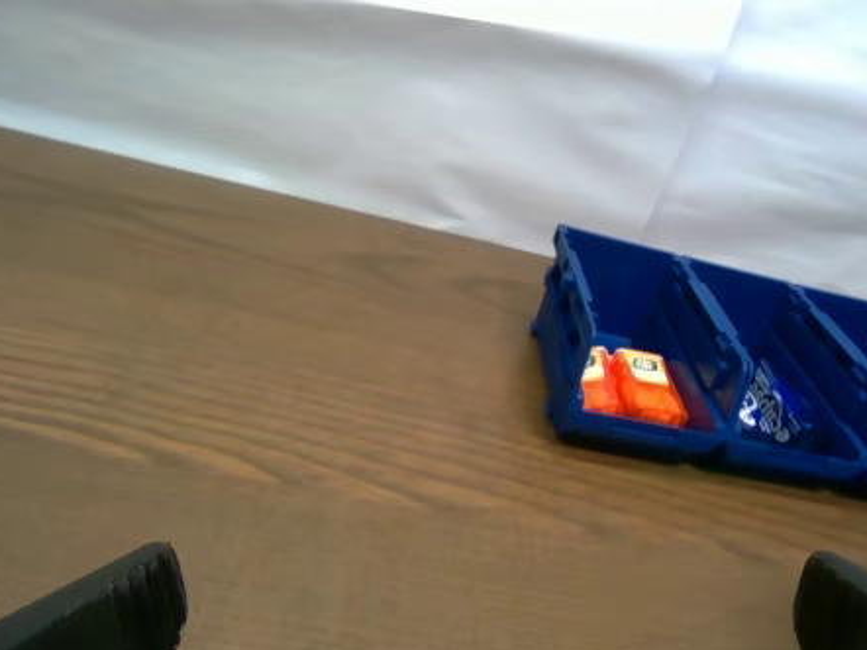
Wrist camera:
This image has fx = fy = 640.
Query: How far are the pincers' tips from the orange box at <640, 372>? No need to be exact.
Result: 339 mm
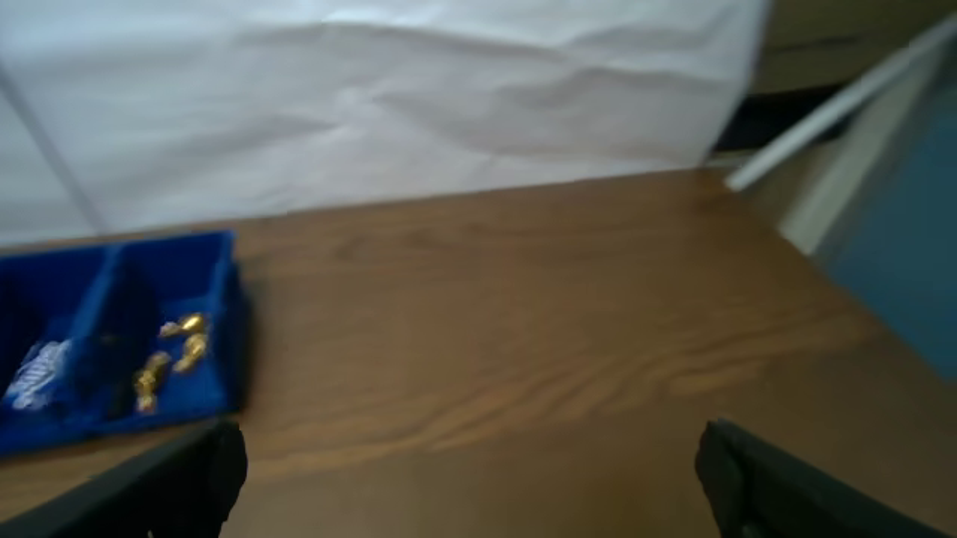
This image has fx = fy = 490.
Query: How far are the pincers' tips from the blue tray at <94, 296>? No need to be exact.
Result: 425 mm
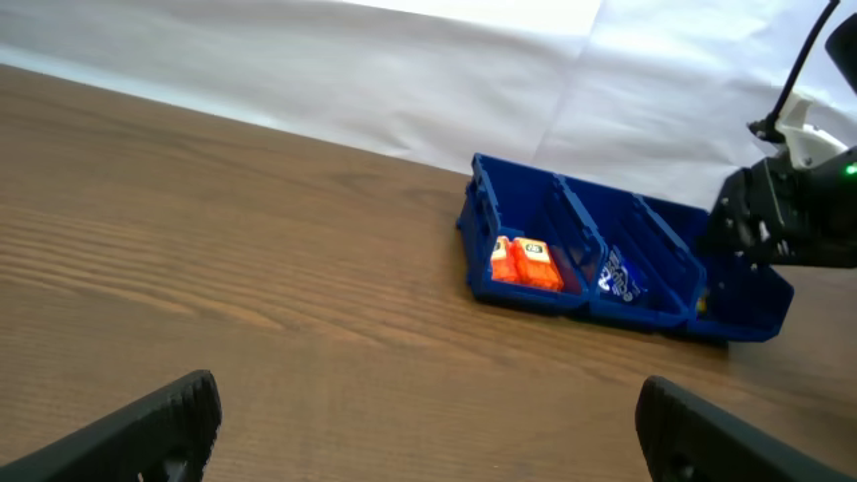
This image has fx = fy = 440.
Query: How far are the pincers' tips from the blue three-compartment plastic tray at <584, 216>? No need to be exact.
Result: 353 mm
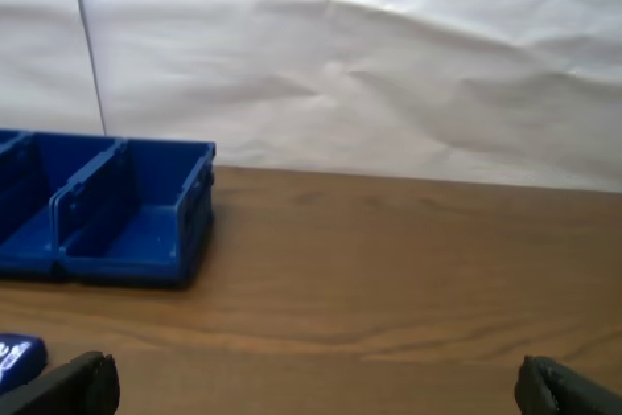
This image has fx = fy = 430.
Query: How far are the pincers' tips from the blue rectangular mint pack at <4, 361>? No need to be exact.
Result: 267 mm
